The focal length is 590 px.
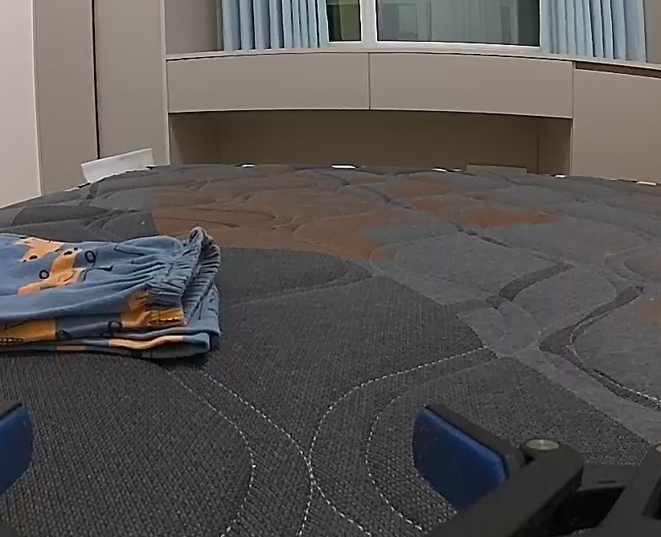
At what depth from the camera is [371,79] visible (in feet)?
6.346

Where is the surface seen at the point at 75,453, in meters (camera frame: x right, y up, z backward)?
(-0.105, -0.079, -0.227)

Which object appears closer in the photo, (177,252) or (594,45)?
(177,252)

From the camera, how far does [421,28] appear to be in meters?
2.567

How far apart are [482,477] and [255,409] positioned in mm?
194

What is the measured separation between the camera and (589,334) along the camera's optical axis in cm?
39.2

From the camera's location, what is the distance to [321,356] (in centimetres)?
34.9

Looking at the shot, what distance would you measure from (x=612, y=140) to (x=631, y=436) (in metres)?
1.976

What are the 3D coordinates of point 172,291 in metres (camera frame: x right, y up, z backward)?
(-0.095, -0.014, -0.353)

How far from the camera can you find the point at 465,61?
1.908 meters

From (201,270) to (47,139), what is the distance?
198.7 centimetres

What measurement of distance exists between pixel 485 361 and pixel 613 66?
1988 millimetres

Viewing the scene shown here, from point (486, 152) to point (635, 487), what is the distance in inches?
87.03

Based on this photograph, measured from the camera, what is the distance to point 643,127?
1.930 m

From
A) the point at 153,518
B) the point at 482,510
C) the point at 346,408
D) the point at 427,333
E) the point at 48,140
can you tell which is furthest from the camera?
the point at 48,140

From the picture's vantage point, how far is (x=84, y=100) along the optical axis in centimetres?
203.8

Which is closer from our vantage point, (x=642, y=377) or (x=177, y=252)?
(x=642, y=377)

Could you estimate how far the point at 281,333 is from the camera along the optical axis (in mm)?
388

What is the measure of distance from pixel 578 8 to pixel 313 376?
2403mm

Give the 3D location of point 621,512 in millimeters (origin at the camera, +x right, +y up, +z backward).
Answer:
(42, -33, -71)

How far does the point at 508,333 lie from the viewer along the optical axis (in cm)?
39.3

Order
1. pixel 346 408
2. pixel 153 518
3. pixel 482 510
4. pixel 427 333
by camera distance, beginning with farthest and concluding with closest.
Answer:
pixel 427 333 > pixel 346 408 > pixel 153 518 > pixel 482 510

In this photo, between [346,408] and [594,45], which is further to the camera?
[594,45]
